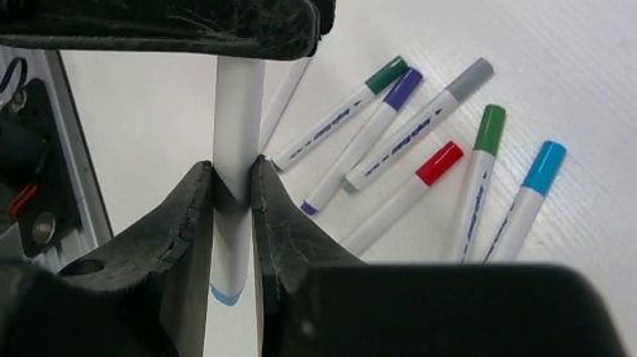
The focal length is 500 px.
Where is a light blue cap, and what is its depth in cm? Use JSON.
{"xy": [547, 163], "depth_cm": 27.3}
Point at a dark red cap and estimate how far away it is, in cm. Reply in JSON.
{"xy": [443, 160], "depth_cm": 30.3}
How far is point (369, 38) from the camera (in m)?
0.365
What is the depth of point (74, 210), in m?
0.455
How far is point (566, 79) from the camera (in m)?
0.289
